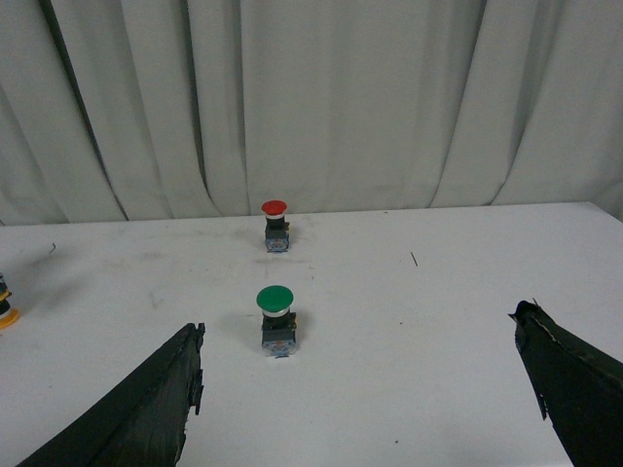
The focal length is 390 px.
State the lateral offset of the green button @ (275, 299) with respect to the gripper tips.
Centering the tool tip on the green button @ (275, 299) calls for a sideways translation of 1.8 in left.

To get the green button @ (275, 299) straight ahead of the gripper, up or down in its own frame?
To aim directly at the green button @ (275, 299), the end effector must shift, in its own frame, down.

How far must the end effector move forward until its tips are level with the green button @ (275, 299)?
The approach-axis offset between the TCP and the green button @ (275, 299) is 9.2 in.

